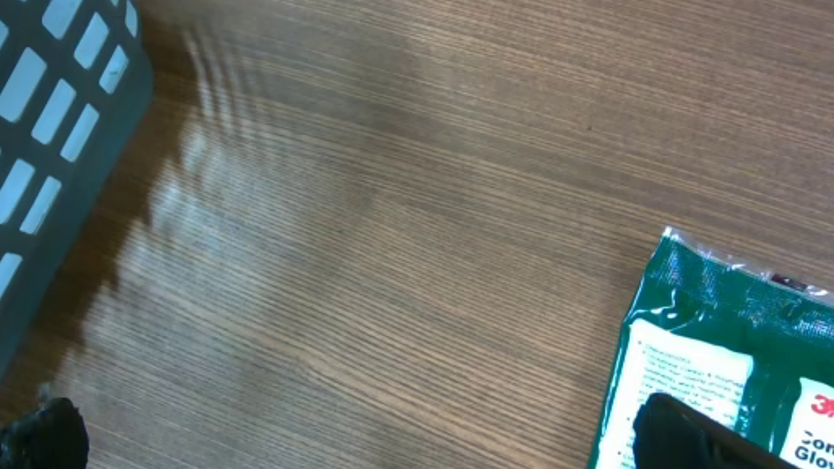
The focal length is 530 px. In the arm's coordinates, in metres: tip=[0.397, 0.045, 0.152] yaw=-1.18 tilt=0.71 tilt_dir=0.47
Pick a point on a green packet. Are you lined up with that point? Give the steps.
Green packet: at (743, 339)
Spot straight below the gripper: (382, 396)
Gap right in the picture ≈ 0.164 m
Gap up in the picture ≈ 0.027 m
Picture right, in the arm's axes = (cos(yaw), sin(yaw)) = (cos(-1.18), sin(-1.18)) = (0.381, -0.925)
Picture up, in the arm's axes = (-sin(yaw), cos(yaw)) = (0.925, 0.381)
Move = gap right * picture right + gap up * picture up = 0.164 * (0.381, -0.925) + 0.027 * (0.925, 0.381) = (0.087, -0.141) m
Target = tip + move = (0.397, 0.045) + (0.087, -0.141) = (0.484, -0.096) m
Length of the move = sqrt(0.087^2 + (-0.141)^2) = 0.166 m
Lined up (within 0.02 m)? 0.166 >= 0.02, so no
